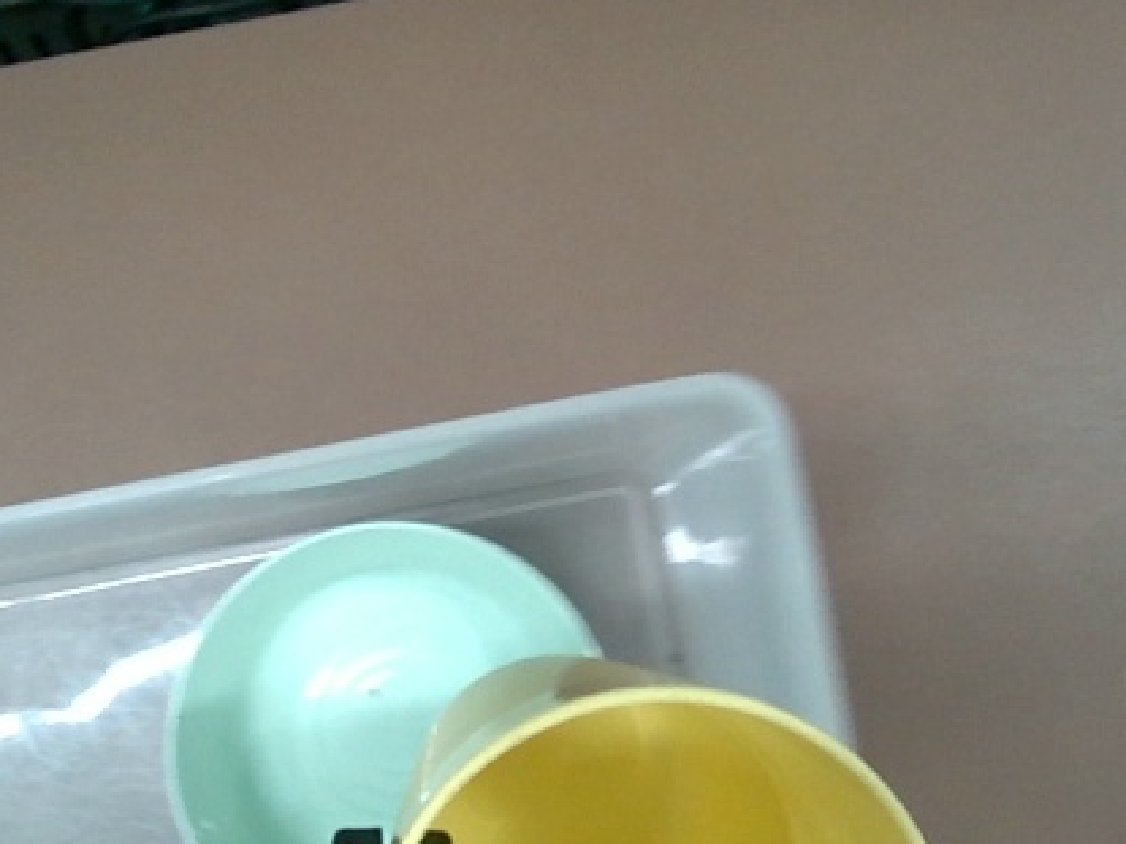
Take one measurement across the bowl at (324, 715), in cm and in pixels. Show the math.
True size ≈ 11.7 cm
Opposite edges: (183, 834), (497, 546)
Apparent size = √((497 - 183)² + (834 - 546)²) = 426 px
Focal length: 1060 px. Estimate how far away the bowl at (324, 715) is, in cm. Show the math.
Distance from the camera = focal length · true size / apparent size = 1060 · 11.7 / 426 = 29.1 cm
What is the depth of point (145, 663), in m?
0.325
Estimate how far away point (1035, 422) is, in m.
0.328
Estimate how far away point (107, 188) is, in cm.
33.2
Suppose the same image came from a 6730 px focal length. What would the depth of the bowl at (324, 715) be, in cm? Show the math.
Distance from the camera = focal length · true size / apparent size = 6730 · 11.7 / 426 = 184.8 cm
